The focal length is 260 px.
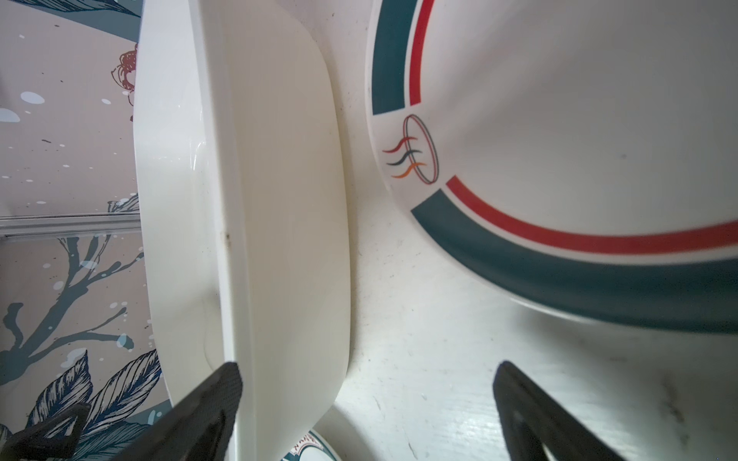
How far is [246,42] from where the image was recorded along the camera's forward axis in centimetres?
11.6

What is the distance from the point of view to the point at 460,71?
0.381ft

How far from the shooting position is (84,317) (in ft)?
2.06

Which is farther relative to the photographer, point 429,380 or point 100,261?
point 100,261

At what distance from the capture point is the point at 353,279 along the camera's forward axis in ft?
0.59

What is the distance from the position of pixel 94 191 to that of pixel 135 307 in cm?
29.1

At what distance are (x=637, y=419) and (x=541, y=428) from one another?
4.5 cm

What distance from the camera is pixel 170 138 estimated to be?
0.42 metres

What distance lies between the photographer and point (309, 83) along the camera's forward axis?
15.0cm

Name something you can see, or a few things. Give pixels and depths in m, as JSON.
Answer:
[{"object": "green-and-red-rimmed plate", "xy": [558, 139], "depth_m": 0.093}]

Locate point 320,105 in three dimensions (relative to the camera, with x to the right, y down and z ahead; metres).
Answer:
(-0.028, -0.068, 0.155)

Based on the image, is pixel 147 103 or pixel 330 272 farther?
pixel 147 103

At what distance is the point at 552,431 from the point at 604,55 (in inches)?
4.17

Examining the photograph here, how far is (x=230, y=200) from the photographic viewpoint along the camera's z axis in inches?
3.90

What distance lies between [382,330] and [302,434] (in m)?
0.07

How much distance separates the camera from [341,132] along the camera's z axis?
0.576 feet

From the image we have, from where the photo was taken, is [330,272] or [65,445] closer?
[330,272]

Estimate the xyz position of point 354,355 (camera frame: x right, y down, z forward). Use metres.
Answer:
(-0.009, 0.087, 0.186)
